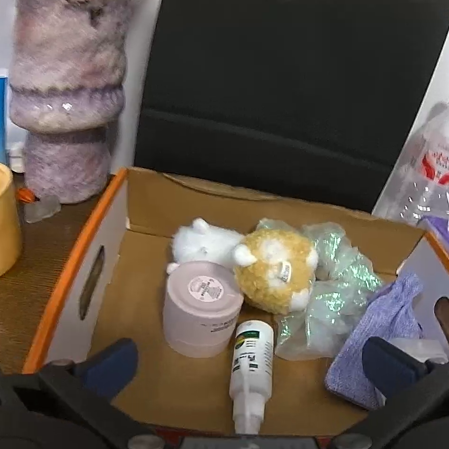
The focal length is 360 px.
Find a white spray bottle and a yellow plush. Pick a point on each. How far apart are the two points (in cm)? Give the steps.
White spray bottle: pixel (250, 367), depth ≈ 23.0 cm
Yellow plush: pixel (273, 268), depth ≈ 22.0 cm
Offset in the image plane ≈ 6.9 cm
Depth offset = 23.0 − 22.0 = 1.0 cm
Distance = √(offset in the image plane² + depth offset²) = √(6.9² + 1.0²) = 7.0 cm
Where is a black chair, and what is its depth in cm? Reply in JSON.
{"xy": [287, 55], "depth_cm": 26.6}
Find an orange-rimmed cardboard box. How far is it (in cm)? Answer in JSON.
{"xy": [65, 296], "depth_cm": 18.8}
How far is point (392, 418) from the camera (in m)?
0.067
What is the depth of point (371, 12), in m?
0.239
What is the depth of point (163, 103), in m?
0.289
